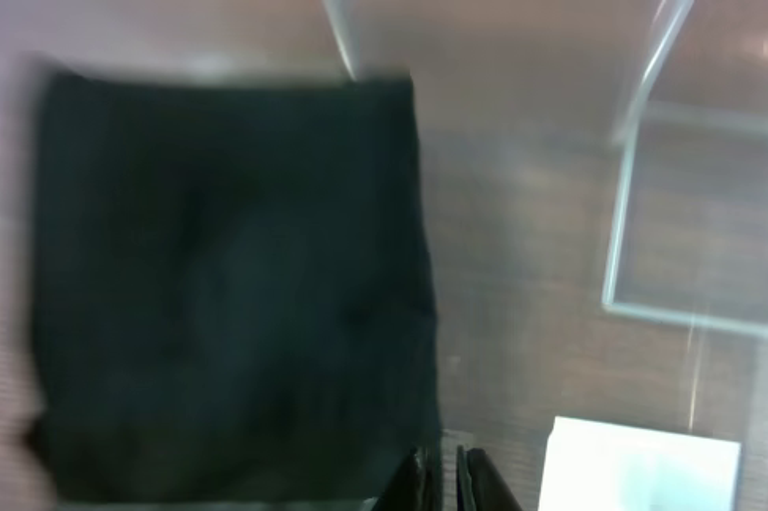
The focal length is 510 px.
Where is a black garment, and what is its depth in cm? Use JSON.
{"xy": [234, 309], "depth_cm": 14.3}
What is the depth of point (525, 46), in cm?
19.7
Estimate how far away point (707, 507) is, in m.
0.181
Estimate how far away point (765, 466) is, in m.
0.183
